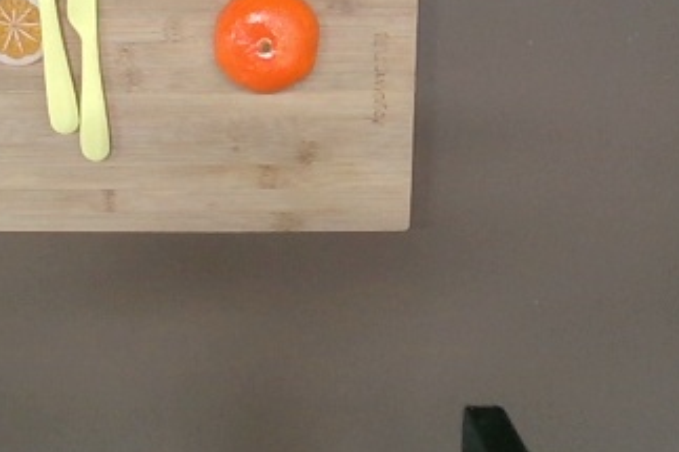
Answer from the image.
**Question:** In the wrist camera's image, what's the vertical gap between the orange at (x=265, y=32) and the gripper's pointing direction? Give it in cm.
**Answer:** Just 8.4 centimeters up.

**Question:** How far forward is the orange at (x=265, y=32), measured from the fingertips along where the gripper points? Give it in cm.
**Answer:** The orange at (x=265, y=32): 39.3 centimeters.

